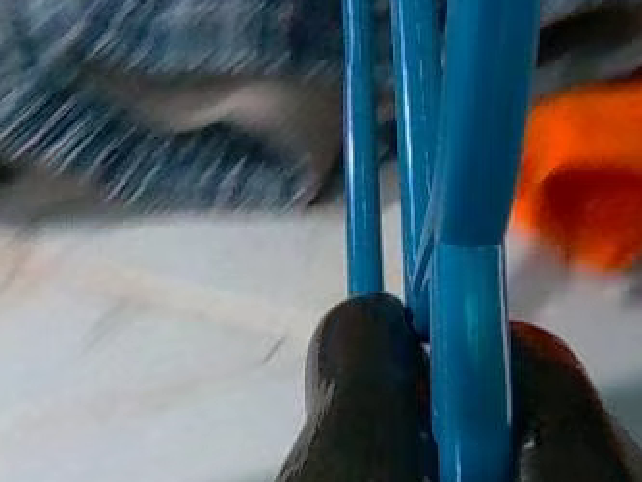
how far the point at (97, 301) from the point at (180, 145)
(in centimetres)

The point at (97, 301) and the point at (180, 145) sit about 5.6 centimeters from each other.

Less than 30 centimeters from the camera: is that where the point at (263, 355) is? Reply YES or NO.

YES

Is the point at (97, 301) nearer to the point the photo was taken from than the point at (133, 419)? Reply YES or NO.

NO

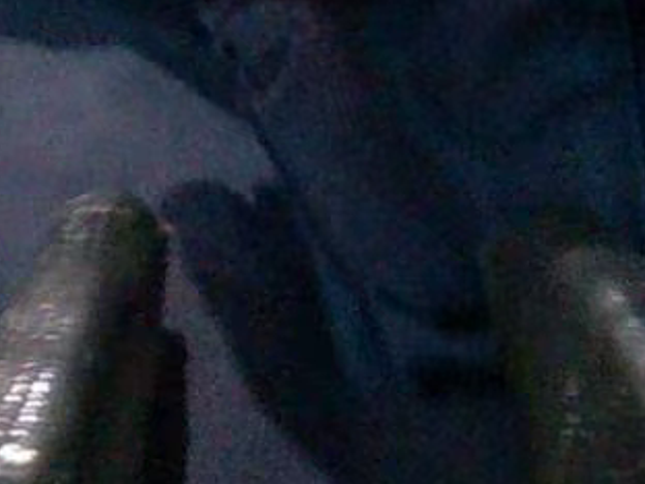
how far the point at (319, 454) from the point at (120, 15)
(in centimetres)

The point at (319, 454) and the point at (120, 15) sit about 7.7 centimeters from each other.

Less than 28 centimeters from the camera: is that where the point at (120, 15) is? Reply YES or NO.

YES

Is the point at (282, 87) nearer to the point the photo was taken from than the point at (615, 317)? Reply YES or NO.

NO

